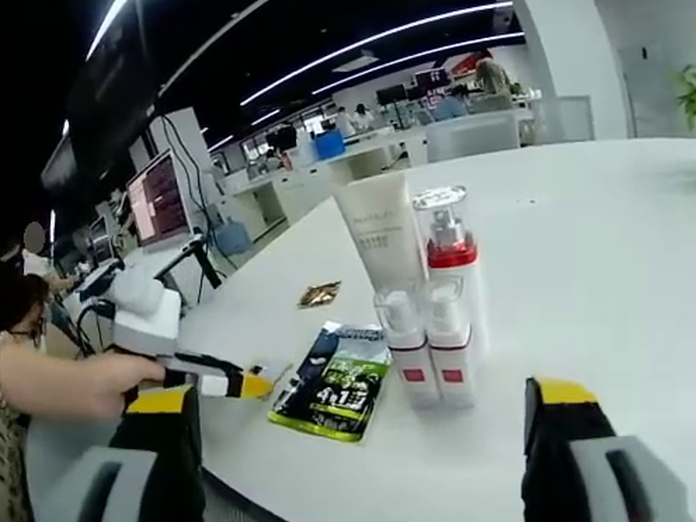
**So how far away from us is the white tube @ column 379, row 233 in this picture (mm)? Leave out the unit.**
219

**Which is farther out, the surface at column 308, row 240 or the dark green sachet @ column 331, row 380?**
surface at column 308, row 240

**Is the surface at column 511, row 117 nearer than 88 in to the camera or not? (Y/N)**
Y

